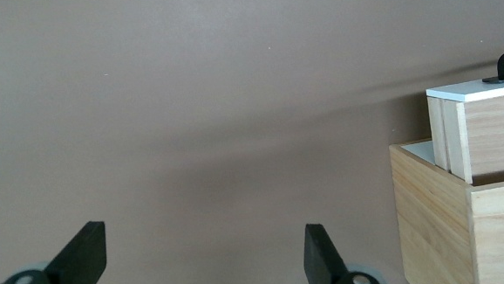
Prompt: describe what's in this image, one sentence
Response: Two black gripper fingers at the bottom edge over a plain grey-brown surface, with a light wooden box-like structure at the right that has a white-topped part and a black piece on top.

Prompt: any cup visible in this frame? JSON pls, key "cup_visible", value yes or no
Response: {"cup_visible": "no"}

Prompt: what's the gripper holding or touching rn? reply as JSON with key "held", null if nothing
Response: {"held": null}

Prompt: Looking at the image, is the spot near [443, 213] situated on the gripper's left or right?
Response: right

